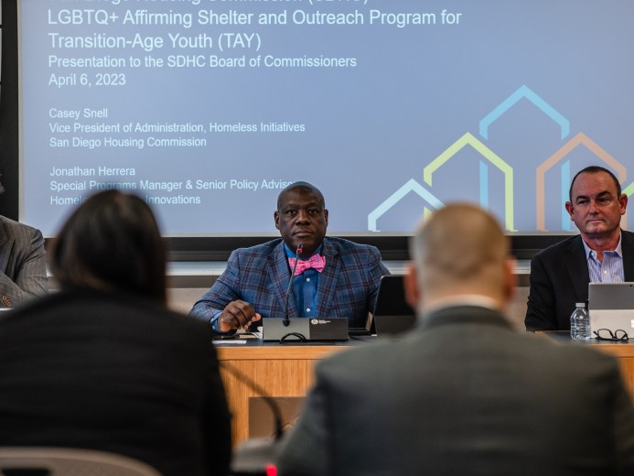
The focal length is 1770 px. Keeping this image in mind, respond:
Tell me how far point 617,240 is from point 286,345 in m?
2.16

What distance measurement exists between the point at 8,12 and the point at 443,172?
2399mm

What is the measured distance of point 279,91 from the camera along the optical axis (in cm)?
918

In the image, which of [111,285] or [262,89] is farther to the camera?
[262,89]

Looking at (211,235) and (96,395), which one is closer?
(96,395)

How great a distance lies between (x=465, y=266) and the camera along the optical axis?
265cm

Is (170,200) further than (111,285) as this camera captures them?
Yes

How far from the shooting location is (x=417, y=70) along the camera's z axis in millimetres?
9199

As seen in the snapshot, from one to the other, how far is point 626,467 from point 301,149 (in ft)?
22.0

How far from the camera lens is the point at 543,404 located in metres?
2.46

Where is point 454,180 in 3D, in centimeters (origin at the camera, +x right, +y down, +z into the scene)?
(72, -30, 922)

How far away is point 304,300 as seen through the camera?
7777 millimetres

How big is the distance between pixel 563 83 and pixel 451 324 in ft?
22.3

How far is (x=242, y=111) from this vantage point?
30.1 ft

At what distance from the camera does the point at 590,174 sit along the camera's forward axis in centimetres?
754

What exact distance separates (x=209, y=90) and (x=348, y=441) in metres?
6.75

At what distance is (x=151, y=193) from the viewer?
919cm

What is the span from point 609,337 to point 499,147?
3140mm

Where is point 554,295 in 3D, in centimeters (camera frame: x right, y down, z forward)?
(99, 24, 740)

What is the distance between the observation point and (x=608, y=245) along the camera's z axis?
7527mm

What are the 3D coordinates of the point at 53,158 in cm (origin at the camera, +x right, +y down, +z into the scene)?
(-136, -41, 915)
